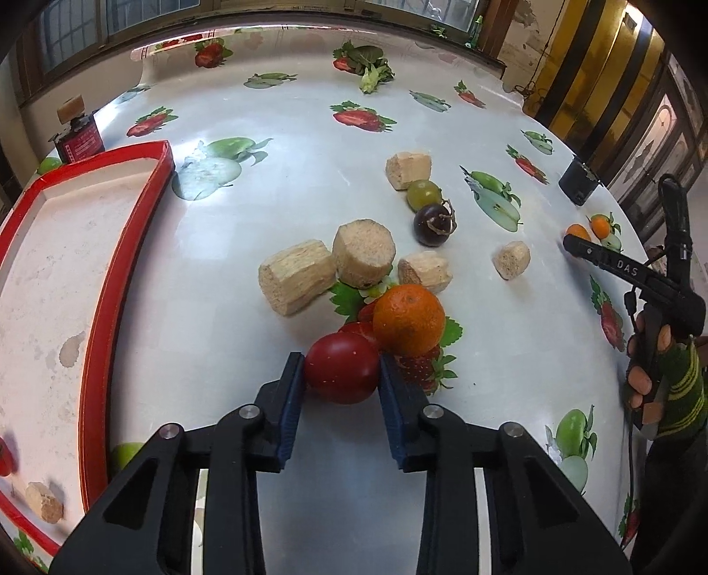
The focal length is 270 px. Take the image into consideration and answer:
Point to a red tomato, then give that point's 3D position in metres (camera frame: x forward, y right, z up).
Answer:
(343, 373), at (0.104, 0.001, -0.033)

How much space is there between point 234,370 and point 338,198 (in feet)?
0.444

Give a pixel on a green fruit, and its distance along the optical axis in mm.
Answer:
(424, 193), 179 mm

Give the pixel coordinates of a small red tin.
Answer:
(78, 139)

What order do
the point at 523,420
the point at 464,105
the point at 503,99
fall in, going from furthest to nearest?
1. the point at 503,99
2. the point at 464,105
3. the point at 523,420

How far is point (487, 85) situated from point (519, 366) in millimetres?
649

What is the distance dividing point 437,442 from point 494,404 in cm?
9.3

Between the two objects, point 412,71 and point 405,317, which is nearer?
point 405,317

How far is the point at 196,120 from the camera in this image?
23.8 cm

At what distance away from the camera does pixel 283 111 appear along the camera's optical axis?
0.852 feet

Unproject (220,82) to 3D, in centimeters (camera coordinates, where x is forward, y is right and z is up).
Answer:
(31.3, -19.3, 33.6)

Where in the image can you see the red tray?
(102, 283)

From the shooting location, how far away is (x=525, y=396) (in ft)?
0.441

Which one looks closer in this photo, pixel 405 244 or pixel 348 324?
pixel 348 324

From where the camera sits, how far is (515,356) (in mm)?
148

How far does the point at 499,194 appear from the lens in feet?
0.792

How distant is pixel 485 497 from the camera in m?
0.101

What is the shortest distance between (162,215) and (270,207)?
3.24 inches

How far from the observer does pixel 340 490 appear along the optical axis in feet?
0.329

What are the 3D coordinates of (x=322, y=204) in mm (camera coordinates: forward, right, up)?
(185, -12, 61)

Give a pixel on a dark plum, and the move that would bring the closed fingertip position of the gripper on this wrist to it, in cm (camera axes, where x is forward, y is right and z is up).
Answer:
[432,224], offset (2.9, 5.8, 7.5)

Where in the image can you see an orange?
(408, 320)

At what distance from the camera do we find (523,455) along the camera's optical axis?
53mm
